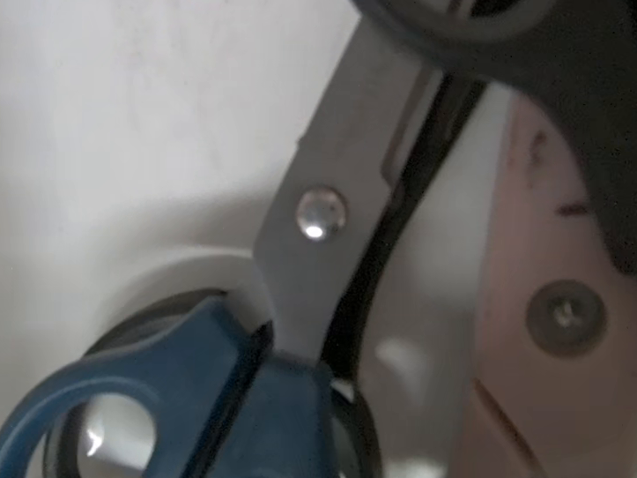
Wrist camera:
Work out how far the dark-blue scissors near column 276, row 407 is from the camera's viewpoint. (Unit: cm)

Around 9 cm.

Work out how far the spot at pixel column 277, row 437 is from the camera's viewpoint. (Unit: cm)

Around 9 cm.

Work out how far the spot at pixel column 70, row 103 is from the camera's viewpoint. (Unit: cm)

Around 12 cm.

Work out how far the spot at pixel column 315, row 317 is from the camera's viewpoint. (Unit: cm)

Around 9 cm.

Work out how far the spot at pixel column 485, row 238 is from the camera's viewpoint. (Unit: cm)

Around 9 cm.

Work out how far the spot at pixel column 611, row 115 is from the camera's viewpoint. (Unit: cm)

Around 7 cm.

